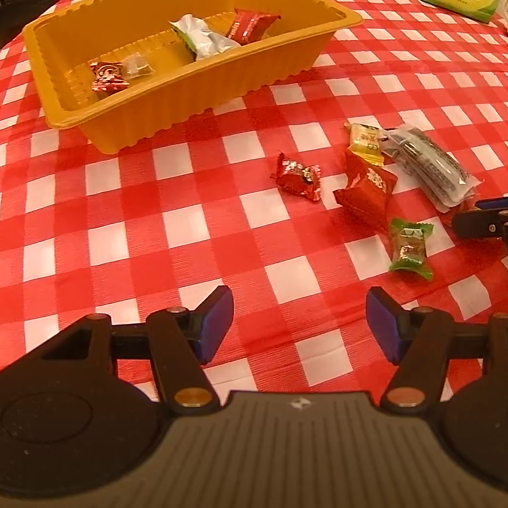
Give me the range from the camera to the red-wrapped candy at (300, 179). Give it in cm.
25.1
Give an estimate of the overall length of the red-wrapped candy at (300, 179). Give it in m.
0.032
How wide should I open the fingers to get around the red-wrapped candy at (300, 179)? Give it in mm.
21
